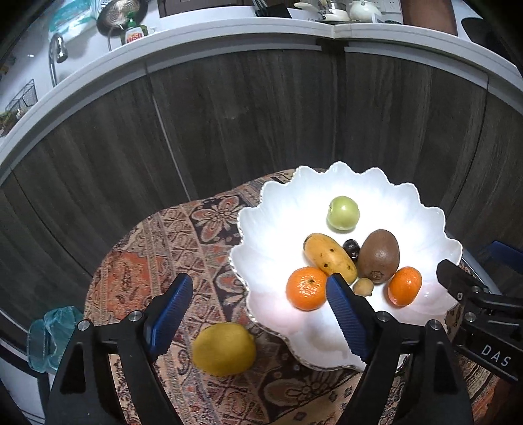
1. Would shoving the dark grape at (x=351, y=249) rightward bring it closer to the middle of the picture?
no
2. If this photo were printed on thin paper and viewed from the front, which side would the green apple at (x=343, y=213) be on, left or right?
right
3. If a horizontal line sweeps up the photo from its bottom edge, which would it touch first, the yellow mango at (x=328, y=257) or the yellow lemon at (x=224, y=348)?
the yellow lemon
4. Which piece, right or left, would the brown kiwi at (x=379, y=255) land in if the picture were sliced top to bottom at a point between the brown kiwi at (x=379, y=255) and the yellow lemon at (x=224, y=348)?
right
